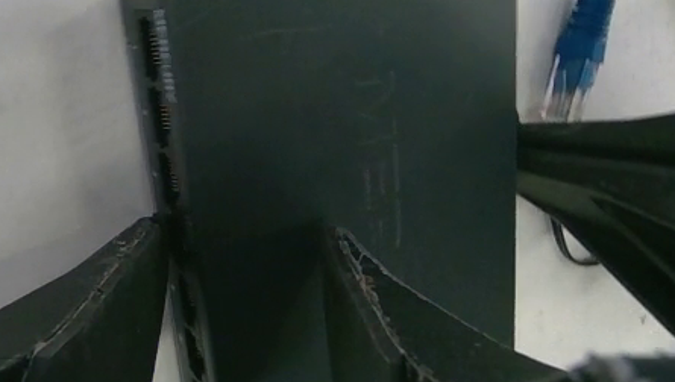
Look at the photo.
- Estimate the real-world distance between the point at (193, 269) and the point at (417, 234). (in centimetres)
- It's about 6.2 cm.
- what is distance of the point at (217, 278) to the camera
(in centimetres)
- Estimated at 14.2 cm.
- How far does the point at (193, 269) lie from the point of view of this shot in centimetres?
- 14.1 cm from the camera.
